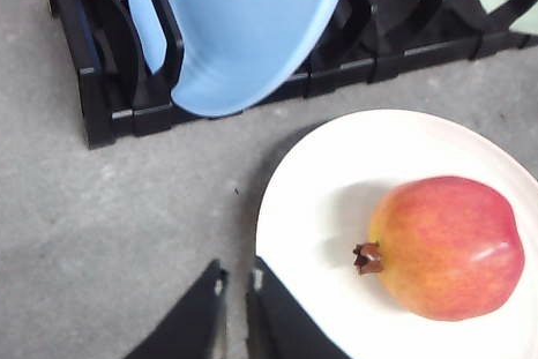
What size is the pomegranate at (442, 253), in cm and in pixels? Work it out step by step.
Real size: about 7.8 cm
Opposite edges: (415, 313), (476, 181)
Size in pixels = sqrt((476 - 415)^2 + (313 - 181)^2) = 145 px
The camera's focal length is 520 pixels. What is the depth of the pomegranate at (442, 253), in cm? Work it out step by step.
Distance = focal length * real size / size in pixels = 520 * 7.8 / 145 = 28.0 cm
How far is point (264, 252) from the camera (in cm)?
29.4
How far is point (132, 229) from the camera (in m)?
0.308
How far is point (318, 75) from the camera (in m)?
0.356
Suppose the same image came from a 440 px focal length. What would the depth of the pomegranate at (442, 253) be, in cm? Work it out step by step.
Distance = focal length * real size / size in pixels = 440 * 7.8 / 145 = 23.7 cm
